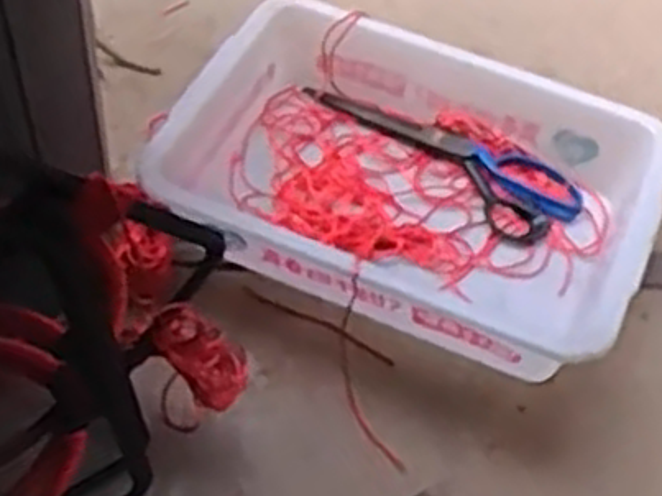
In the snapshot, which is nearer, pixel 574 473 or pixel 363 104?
pixel 574 473

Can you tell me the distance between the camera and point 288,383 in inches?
38.69

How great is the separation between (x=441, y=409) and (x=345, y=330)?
0.104m

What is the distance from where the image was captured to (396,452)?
0.958 m

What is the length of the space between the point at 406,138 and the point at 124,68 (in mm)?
293

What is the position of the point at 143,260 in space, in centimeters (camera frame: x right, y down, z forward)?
(-15.8, 1.0, 96.3)

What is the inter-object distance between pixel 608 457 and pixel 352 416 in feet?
0.711

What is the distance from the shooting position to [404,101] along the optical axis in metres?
1.103

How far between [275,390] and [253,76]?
303 mm

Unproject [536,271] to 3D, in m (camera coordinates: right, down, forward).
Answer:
(0.183, 0.021, 1.030)

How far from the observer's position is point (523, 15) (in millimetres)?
1213

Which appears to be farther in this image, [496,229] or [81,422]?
[496,229]

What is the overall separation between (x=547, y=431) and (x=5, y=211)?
50.6 cm

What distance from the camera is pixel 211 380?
0.879 m

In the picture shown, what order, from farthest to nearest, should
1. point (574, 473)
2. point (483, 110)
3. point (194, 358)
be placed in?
point (483, 110) → point (574, 473) → point (194, 358)

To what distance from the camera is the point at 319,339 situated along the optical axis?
0.989 metres

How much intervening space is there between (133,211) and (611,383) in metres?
0.452

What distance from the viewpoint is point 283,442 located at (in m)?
0.957

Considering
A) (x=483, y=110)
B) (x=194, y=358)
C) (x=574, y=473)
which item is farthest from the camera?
(x=483, y=110)

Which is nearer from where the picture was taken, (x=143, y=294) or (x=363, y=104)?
(x=143, y=294)

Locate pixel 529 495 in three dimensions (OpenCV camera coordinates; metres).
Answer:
(0.163, 0.203, 0.954)

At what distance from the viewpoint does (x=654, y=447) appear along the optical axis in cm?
97.8

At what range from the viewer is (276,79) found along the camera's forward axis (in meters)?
1.114
